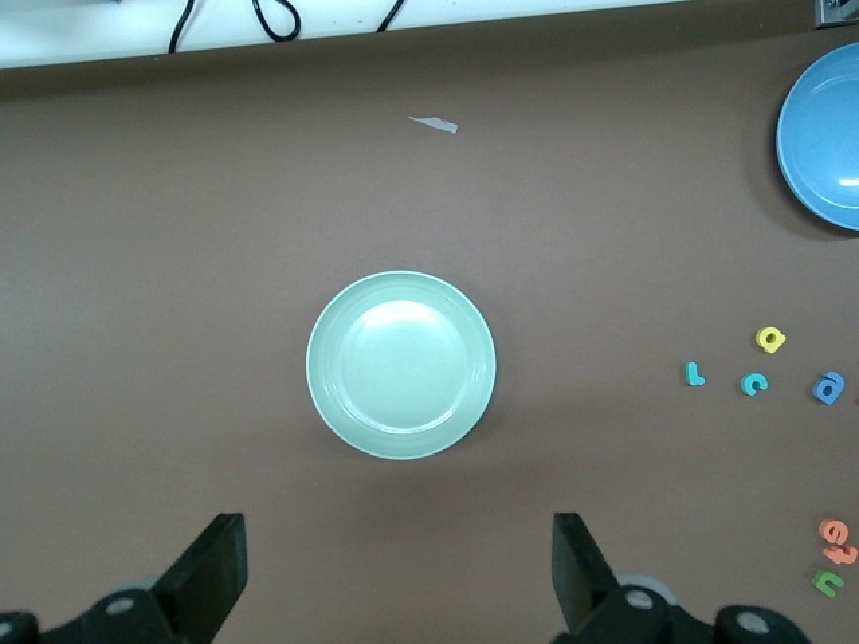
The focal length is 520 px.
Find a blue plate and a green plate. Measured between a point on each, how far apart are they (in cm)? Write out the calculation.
Blue plate: at (826, 133), depth ≈ 55.3 cm
Green plate: at (400, 365), depth ≈ 56.4 cm
Gap in the image plane ≈ 52.0 cm
Depth gap = 56.4 - 55.3 = 1.1 cm
Straight-line distance = sqrt(gap in the image plane^2 + depth gap^2) = sqrt(52.0^2 + 1.1^2) = 52.0 cm
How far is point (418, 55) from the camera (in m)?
0.565
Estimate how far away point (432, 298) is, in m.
0.557
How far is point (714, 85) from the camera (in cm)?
55.9
